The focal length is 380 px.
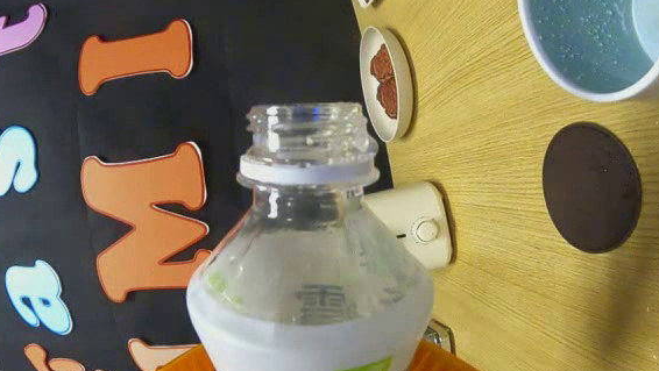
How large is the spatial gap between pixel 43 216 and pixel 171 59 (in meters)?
0.53

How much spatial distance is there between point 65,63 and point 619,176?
1039mm

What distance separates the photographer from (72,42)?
727 mm

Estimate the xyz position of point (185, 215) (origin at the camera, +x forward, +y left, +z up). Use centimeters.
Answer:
(73.2, 28.9, -7.2)

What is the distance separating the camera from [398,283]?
3.46 inches

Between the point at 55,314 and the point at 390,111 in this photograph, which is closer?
the point at 390,111

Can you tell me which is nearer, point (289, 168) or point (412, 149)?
point (289, 168)

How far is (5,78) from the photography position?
723 millimetres

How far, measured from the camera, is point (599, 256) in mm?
208

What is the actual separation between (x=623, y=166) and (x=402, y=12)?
0.41 metres

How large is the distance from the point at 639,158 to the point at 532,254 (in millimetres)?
147

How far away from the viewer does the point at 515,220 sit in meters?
0.31

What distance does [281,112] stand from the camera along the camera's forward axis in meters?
0.08

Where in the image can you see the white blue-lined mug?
(635, 9)

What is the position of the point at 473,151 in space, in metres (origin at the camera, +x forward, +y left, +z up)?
(0.374, -0.149, 0.039)

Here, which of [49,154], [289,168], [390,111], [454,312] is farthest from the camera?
[49,154]

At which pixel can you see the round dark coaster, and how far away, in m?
[593,187], 0.210 m

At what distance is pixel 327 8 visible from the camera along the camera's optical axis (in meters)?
0.75

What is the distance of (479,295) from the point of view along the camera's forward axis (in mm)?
386
